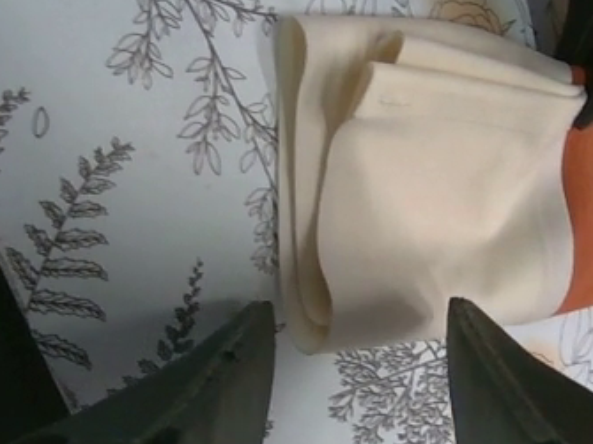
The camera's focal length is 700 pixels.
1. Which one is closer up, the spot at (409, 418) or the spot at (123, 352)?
The spot at (123, 352)
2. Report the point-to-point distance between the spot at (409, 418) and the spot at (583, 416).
10.5 centimeters
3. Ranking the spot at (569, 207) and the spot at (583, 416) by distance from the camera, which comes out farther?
The spot at (569, 207)
